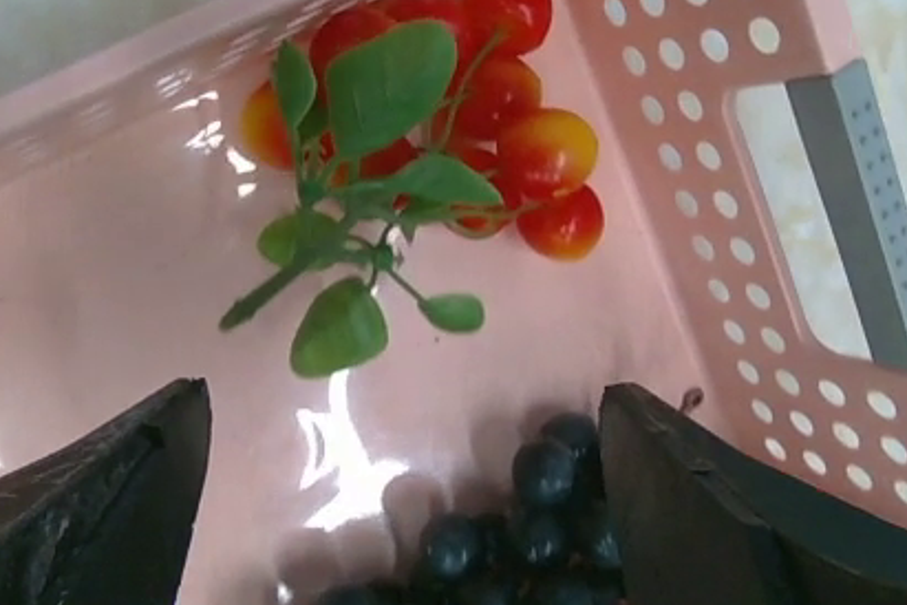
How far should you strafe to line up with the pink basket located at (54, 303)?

Left: 87 mm

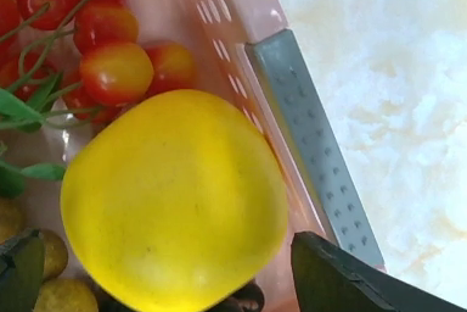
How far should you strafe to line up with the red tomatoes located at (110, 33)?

Left: 22 mm

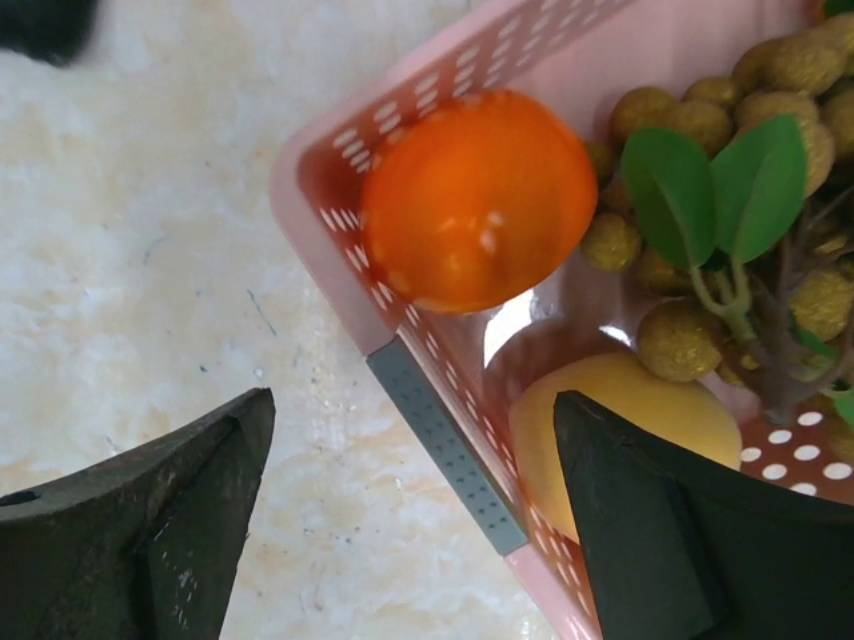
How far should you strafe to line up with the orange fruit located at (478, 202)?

Right: 19 mm

